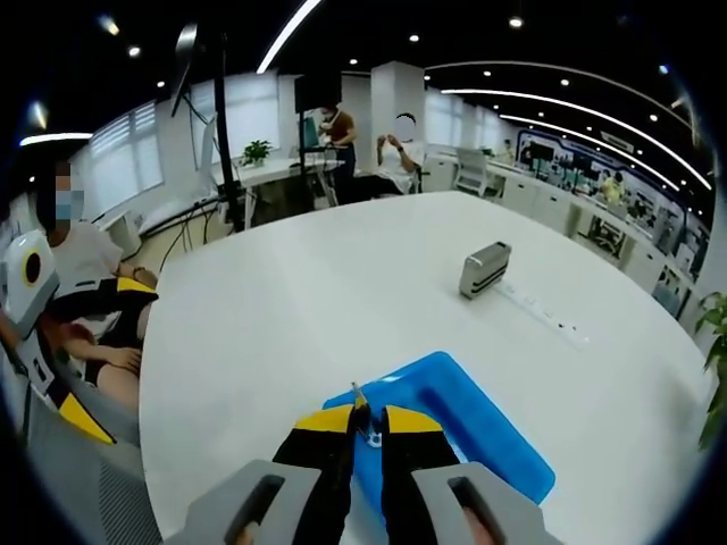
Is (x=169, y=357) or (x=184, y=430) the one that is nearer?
(x=184, y=430)

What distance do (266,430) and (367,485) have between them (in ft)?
0.36

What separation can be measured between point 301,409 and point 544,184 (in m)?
2.73

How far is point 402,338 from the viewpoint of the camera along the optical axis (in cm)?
29.1

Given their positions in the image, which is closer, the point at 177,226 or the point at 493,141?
the point at 177,226

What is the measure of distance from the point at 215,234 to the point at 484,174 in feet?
8.52

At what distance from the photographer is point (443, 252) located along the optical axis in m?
0.47

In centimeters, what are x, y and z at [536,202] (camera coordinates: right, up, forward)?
(160.5, 81.7, 174.1)

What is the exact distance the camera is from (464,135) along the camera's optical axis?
4.24 m

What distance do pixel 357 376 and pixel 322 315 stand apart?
0.11 m

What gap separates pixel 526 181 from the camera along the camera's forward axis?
174.7 cm

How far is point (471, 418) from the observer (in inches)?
6.92

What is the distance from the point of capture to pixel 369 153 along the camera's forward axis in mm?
3849

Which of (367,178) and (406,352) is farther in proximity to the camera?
(367,178)

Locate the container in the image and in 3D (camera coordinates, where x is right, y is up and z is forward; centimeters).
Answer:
(454, 419), at (8.4, -12.4, 19.3)

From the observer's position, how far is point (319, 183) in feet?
6.45

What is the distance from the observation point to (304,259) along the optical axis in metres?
0.45

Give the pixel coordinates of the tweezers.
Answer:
(360,402)

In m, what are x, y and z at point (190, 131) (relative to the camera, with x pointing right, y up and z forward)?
(-3.018, 2.712, 2.582)
